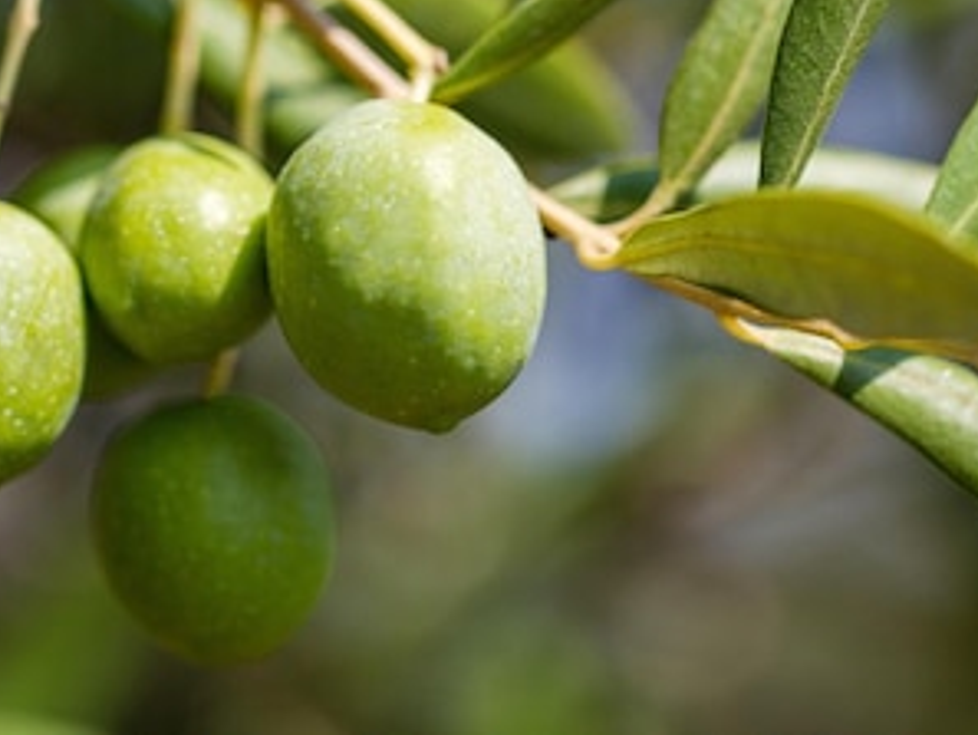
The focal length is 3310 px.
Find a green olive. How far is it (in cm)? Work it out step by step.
Location: (406, 262)
Endpoints: (370, 103), (446, 430)
Span in the image = √((446 − 370)² + (430 − 103)²) = 336 px
True span ≈ 2.2 cm
Depth = focal length × true span / span in the image = 3310 × 2.2 / 336 = 21.7 cm
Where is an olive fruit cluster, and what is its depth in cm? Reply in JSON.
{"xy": [195, 288], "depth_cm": 23.0}
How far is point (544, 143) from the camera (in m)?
0.285
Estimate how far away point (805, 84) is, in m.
0.226
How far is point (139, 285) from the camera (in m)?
0.231
